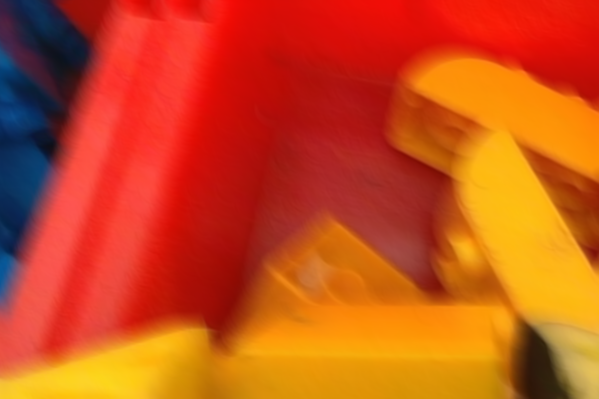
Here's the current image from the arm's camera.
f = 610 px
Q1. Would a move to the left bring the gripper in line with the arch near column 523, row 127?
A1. No.

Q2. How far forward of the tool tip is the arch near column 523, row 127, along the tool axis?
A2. 6 centimetres.

